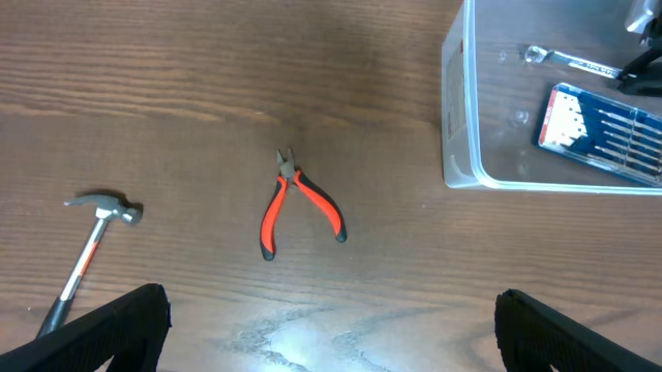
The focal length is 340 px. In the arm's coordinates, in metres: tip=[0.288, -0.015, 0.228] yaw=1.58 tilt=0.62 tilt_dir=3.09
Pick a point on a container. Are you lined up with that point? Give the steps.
Container: at (498, 87)
Where the gripper would land if it went straight down: (321, 258)
Error right in the picture: about 0.188 m
Error up in the picture: about 0.183 m
Picture right, in the arm's axes = (cos(yaw), sin(yaw)) = (cos(1.58), sin(1.58)) = (-0.009, 1.000)
Picture up, in the arm's axes = (-sin(yaw), cos(yaw)) = (-1.000, -0.009)
Move = error right * picture right + error up * picture up = 0.188 * (-0.009, 1.000) + 0.183 * (-1.000, -0.009) = (-0.185, 0.186) m
New position = tip + move = (0.288, -0.015) + (-0.185, 0.186) = (0.103, 0.171) m
Length of the move = sqrt((-0.185)^2 + 0.186^2) = 0.262 m
Lined up (within 0.02 m)? 0.262 >= 0.02, so no
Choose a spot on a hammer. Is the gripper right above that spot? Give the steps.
Hammer: at (111, 211)
Where the gripper would land if it went straight down: (321, 258)
Error right in the picture: about -0.201 m
Error up in the picture: about 0.043 m
Picture right, in the arm's axes = (cos(yaw), sin(yaw)) = (cos(1.58), sin(1.58)) = (-0.009, 1.000)
Picture up, in the arm's axes = (-sin(yaw), cos(yaw)) = (-1.000, -0.009)
Move = error right * picture right + error up * picture up = -0.201 * (-0.009, 1.000) + 0.043 * (-1.000, -0.009) = (-0.041, -0.201) m
New position = tip + move = (0.288, -0.015) + (-0.041, -0.201) = (0.247, -0.216) m
Length of the move = sqrt((-0.041)^2 + (-0.201)^2) = 0.205 m
Lined up (within 0.02 m)? 0.205 >= 0.02, so no
